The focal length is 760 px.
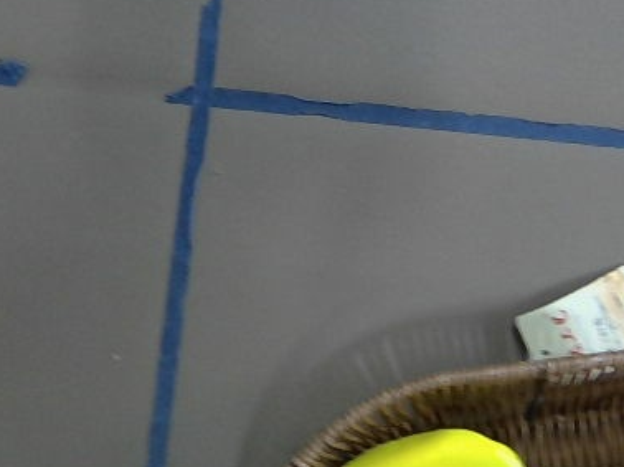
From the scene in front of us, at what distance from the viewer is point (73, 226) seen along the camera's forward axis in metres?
0.381

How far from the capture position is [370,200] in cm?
38.0

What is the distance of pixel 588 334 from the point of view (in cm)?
36.9

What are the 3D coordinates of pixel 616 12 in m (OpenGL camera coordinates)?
(0.153, 0.111, -0.377)

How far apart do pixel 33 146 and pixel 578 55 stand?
0.275 metres

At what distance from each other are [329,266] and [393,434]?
86 millimetres

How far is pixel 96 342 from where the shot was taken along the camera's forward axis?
0.383 metres

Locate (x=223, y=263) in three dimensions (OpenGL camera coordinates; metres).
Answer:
(-0.044, -0.015, -0.381)

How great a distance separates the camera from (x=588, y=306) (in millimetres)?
371

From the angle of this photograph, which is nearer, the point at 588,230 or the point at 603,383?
the point at 603,383

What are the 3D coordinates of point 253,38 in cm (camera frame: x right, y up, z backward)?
(-2.9, 9.7, -37.9)

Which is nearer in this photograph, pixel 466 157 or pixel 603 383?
pixel 603 383

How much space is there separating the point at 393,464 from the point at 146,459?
0.128 metres

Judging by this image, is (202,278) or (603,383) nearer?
(603,383)

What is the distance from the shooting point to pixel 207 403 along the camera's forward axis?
0.382m

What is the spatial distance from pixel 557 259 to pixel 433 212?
67 millimetres

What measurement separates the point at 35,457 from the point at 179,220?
0.449 ft

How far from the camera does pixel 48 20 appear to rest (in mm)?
379

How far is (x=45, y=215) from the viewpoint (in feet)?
1.251

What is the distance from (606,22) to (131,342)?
28.7 centimetres

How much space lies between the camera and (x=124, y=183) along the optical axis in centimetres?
38.1
